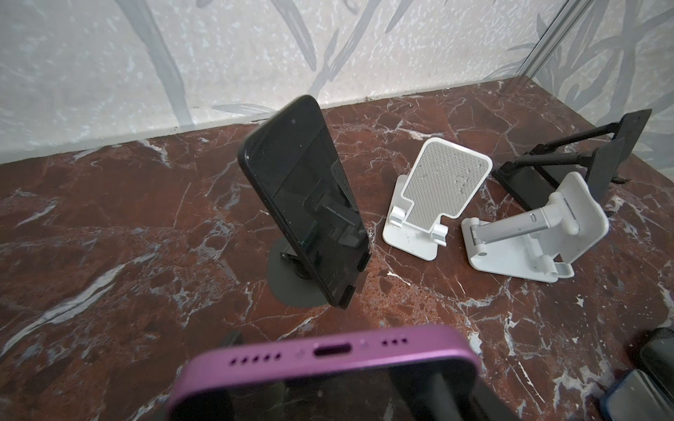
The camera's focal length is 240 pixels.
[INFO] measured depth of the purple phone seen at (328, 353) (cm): 5.2
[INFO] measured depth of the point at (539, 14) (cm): 52.6
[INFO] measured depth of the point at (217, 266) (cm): 23.7
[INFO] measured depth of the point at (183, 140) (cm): 31.9
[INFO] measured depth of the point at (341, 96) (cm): 44.6
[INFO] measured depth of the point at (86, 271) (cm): 21.8
